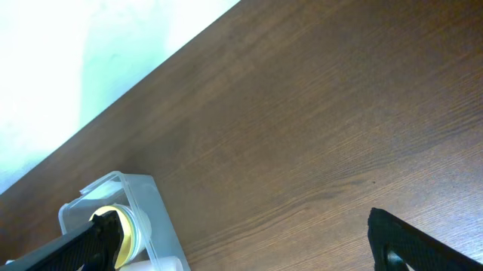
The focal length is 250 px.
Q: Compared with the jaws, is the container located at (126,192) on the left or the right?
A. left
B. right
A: A. left
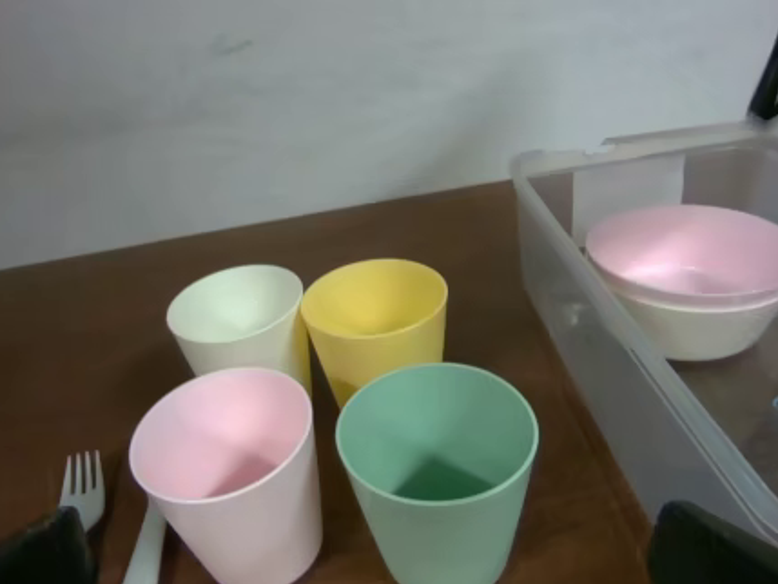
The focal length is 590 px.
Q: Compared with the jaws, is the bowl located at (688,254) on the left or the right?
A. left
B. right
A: B. right
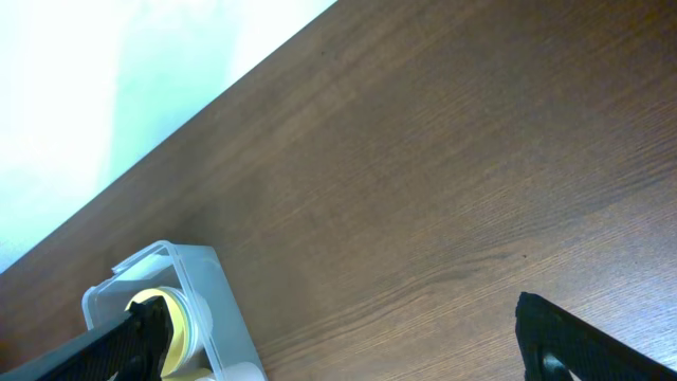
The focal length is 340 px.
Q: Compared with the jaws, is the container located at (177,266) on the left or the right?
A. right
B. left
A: B. left
